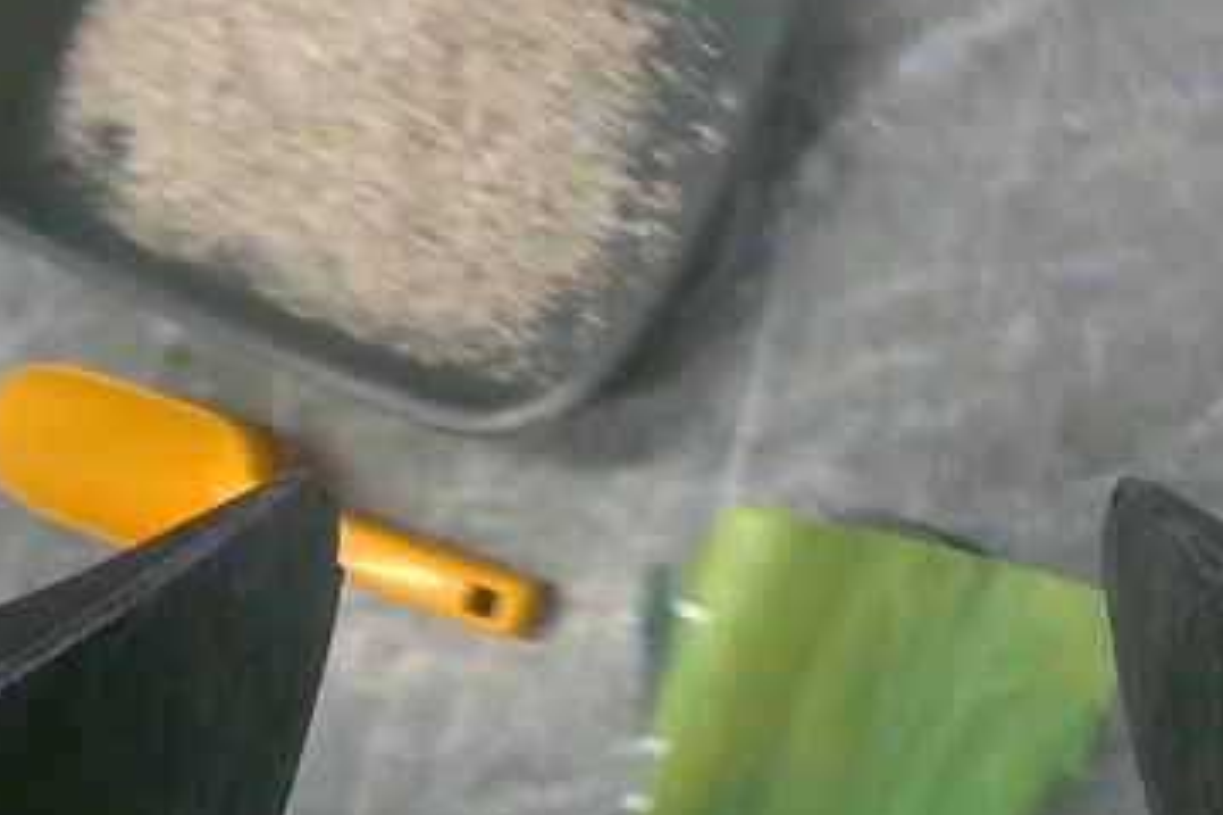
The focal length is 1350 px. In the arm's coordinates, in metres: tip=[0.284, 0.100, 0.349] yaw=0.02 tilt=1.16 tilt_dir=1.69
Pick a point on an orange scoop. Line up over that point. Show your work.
Orange scoop: pixel (117, 462)
Going straight down, the gripper lands at: (901, 612)
Error right in the image ~ -0.316 m
Error up in the image ~ 0.067 m
Image right, in the arm's axes = (cos(yaw), sin(yaw)) = (cos(0.02), sin(0.02)) = (1.000, 0.020)
Image up, in the arm's axes = (-sin(yaw), cos(yaw)) = (-0.020, 1.000)
Move = error right * image right + error up * image up = -0.316 * (1.000, 0.020) + 0.067 * (-0.020, 1.000) = (-0.317, 0.061) m
New position = tip + move = (0.284, 0.100) + (-0.317, 0.061) = (-0.033, 0.161) m
Distance to move = sqrt((-0.317)**2 + 0.061**2) = 0.323 m
Lined up before the move (within 0.02 m)? 0.323 >= 0.02, so no
